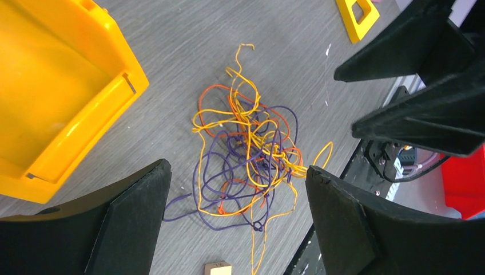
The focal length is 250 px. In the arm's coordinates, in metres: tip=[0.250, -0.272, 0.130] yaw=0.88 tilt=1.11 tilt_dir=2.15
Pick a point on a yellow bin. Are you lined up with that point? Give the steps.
Yellow bin: pixel (75, 80)
Spot straight below the gripper: (178, 171)
Error right in the image ≈ -0.096 m
Error up in the image ≈ 0.075 m
Image right, in the arm's axes = (cos(yaw), sin(yaw)) = (cos(0.88), sin(0.88)) = (0.637, 0.771)
Image up, in the arm's axes = (-sin(yaw), cos(yaw)) = (-0.771, 0.637)
Move = error right · image right + error up · image up = -0.096 · (0.637, 0.771) + 0.075 · (-0.771, 0.637) = (-0.119, -0.026) m
Goal = tip + move = (0.250, -0.272) + (-0.119, -0.026) = (0.131, -0.298) m
Length of the move = √((-0.119)² + (-0.026)²) = 0.122 m
Lined up (within 0.02 m)? 0.122 ≥ 0.02, so no
